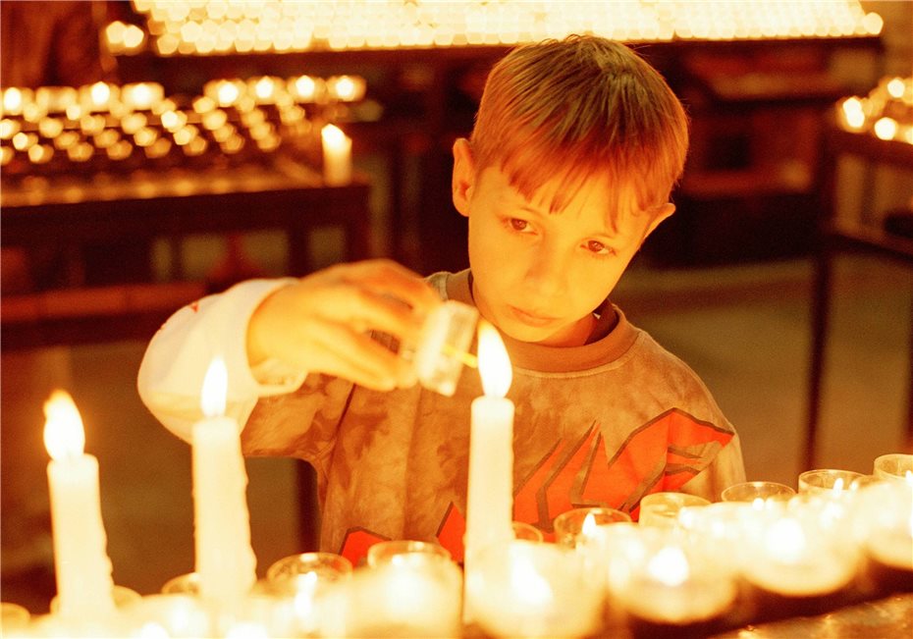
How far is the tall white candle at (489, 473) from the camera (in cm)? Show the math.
Opposite edges: (485, 322), (468, 621)
Actual span: about 15.1 cm
Apparent span = sqrt((485 - 468)^2 + (621 - 322)^2) = 299 px
Focal length: about 2330 px
Depth = focal length * actual span / apparent span = 2330 * 15.1 / 299 = 117.7 cm
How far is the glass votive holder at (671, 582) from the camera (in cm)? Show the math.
Opposite edges: (607, 585), (737, 585)
Actual span: about 6.5 cm
Apparent span = 737 - 607 = 130 px
Depth = focal length * actual span / apparent span = 2330 * 6.5 / 130 = 116.5 cm
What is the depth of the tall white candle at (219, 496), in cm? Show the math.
Opposite edges: (216, 358), (227, 605)
Actual span: about 12.2 cm
Apparent span = sqrt((227 - 216)^2 + (605 - 358)^2) = 247 px
Depth = focal length * actual span / apparent span = 2330 * 12.2 / 247 = 115.1 cm
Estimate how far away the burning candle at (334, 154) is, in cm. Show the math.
Opposite edges: (334, 124), (336, 185)
Actual span: about 5.9 cm
Apparent span = sqrt((336 - 334)^2 + (185 - 124)^2) = 61 px
Depth = focal length * actual span / apparent span = 2330 * 5.9 / 61 = 225.4 cm
